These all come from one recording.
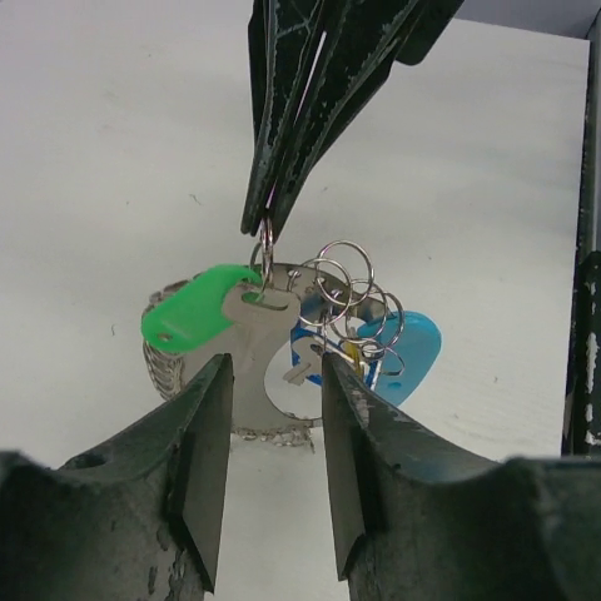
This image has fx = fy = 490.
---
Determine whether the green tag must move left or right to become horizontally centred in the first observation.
right
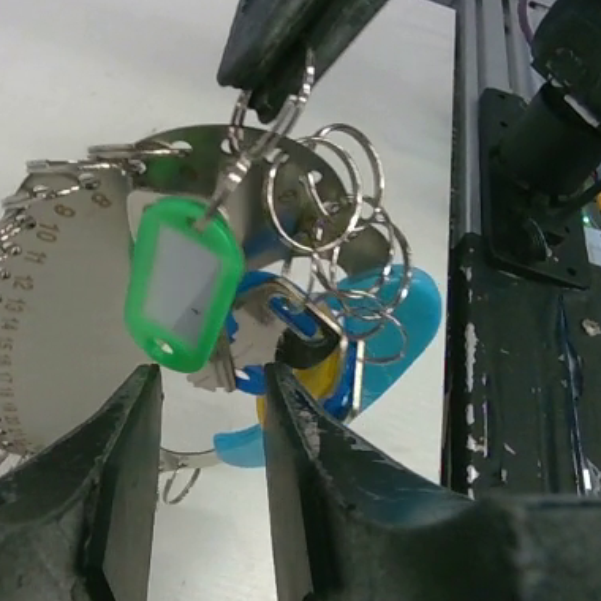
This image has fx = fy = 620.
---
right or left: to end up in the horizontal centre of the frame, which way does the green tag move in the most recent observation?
right
